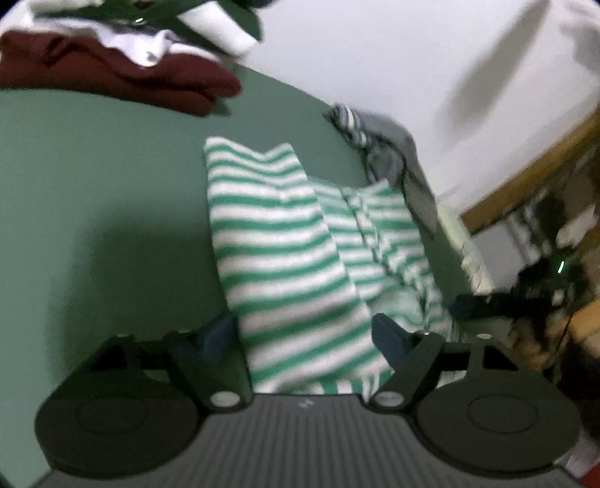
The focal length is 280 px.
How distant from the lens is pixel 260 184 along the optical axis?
216 millimetres

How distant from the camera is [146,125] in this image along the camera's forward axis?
19.4 centimetres

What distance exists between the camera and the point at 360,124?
0.44 m

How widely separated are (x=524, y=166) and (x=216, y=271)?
1496mm

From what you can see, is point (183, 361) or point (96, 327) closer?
point (183, 361)

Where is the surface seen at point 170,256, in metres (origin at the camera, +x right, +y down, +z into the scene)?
(-0.083, 0.004, 0.158)

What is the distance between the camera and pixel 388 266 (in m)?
0.29

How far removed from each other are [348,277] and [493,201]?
4.752 ft

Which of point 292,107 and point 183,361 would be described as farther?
point 292,107

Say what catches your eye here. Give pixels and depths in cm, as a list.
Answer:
- green-and-white striped shirt [277, 240]: 20.2 cm
- green bed sheet [93, 195]: 13.8 cm

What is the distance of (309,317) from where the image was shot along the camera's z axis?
0.18 metres

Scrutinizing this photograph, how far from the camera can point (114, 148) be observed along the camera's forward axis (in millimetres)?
163

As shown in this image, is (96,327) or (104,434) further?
(96,327)

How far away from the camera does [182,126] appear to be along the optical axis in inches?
8.73

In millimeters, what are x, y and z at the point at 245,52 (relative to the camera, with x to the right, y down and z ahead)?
(-55, -182, 206)

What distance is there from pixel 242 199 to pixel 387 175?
0.28 metres

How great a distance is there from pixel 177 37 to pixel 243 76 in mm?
200

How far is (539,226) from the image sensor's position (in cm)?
168.3
